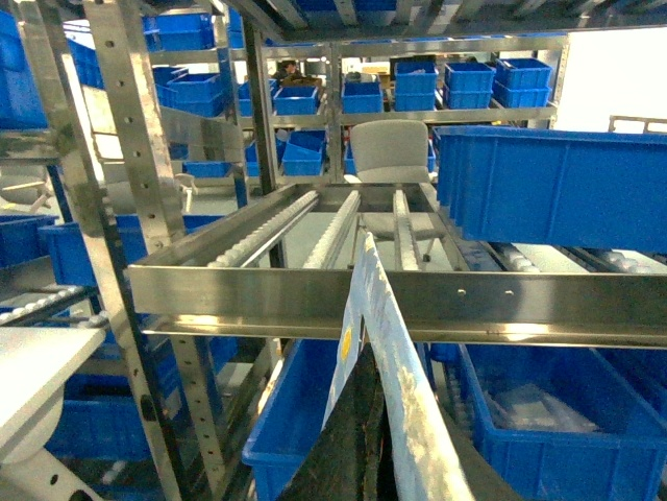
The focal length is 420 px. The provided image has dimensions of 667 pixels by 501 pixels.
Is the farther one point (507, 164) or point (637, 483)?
point (637, 483)

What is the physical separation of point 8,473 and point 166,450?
28.0cm

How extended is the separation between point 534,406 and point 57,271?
1.38m

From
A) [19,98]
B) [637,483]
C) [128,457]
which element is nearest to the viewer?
[19,98]

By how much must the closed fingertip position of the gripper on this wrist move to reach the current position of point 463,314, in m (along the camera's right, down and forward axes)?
(0.149, 0.049, 0.458)

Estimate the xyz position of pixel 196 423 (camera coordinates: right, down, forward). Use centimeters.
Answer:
(-31.3, 34.3, 88.0)

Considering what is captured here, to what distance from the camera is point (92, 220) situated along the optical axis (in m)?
0.66

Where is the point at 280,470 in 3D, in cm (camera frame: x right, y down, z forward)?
(-11.9, 38.9, 77.4)

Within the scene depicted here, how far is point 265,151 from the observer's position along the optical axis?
48.24 inches

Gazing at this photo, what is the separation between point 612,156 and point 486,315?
1.001 feet

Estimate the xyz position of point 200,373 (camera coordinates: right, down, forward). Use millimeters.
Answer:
(-284, 222, 823)

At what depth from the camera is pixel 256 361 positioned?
4.907 feet

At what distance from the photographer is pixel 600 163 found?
0.61 metres

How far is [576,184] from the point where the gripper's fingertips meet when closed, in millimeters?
640

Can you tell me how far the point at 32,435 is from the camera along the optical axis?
25.87 inches

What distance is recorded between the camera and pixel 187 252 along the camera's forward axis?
0.70 meters

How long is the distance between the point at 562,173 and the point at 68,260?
1258 mm

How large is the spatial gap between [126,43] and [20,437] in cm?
60.0

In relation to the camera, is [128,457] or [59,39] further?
[128,457]

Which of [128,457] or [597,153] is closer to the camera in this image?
[597,153]

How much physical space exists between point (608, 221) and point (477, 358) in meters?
0.71

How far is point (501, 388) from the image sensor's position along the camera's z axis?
1220 millimetres

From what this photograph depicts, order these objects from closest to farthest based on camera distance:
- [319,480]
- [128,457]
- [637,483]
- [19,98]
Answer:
1. [319,480]
2. [19,98]
3. [637,483]
4. [128,457]

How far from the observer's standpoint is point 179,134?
913 mm

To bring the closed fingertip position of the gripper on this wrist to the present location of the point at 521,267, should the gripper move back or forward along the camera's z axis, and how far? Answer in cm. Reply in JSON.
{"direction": "forward", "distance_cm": 53.2}

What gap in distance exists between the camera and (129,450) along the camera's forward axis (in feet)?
3.51

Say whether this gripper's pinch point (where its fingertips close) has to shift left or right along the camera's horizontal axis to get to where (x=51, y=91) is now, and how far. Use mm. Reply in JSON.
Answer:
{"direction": "left", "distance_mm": 419}
